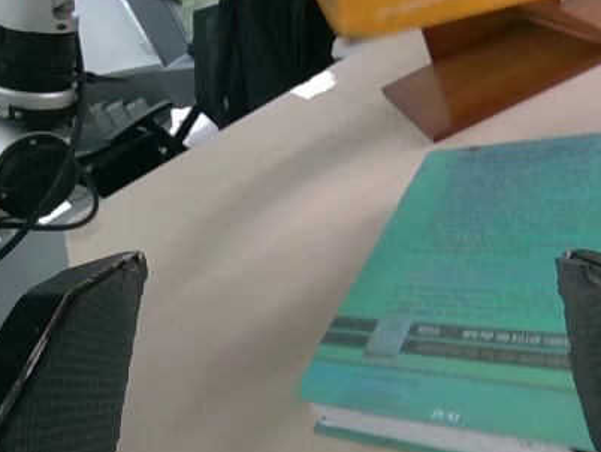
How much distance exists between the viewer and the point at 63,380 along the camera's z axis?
0.07 meters

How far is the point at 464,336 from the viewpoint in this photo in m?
0.29

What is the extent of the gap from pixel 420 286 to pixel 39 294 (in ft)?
0.92

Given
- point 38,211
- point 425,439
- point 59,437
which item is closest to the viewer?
point 59,437

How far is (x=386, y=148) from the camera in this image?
55.5 centimetres

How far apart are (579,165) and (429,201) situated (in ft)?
0.31

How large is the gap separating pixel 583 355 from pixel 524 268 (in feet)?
0.76

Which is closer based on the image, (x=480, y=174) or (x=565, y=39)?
(x=480, y=174)

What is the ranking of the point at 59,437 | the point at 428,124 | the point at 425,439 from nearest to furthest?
the point at 59,437
the point at 425,439
the point at 428,124

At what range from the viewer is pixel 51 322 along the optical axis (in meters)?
0.07

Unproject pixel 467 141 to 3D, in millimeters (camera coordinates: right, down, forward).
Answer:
(144, -73, 509)

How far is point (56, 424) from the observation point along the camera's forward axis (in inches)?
2.63

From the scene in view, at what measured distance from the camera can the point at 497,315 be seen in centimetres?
29.5

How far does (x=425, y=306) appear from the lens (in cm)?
32.2

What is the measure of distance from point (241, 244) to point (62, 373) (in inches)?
17.79

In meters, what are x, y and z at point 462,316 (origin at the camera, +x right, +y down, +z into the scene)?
(0.083, 0.047, 0.304)

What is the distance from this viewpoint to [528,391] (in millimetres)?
255

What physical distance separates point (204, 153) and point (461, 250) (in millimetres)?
473

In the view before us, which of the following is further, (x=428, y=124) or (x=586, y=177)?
(x=428, y=124)

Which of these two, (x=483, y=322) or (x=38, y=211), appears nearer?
(x=483, y=322)

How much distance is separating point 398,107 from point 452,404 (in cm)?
38.8

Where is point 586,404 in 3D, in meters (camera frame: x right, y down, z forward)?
(0.045, 0.028, 0.093)

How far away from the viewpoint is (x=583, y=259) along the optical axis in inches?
3.76
